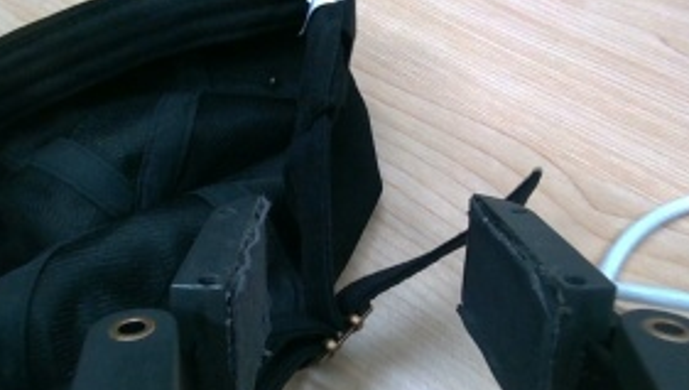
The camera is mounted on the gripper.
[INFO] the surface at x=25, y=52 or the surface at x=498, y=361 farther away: The surface at x=25, y=52.
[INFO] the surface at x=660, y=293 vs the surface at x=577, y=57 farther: The surface at x=577, y=57.
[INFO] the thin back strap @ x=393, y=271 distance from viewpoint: 17.4 cm.
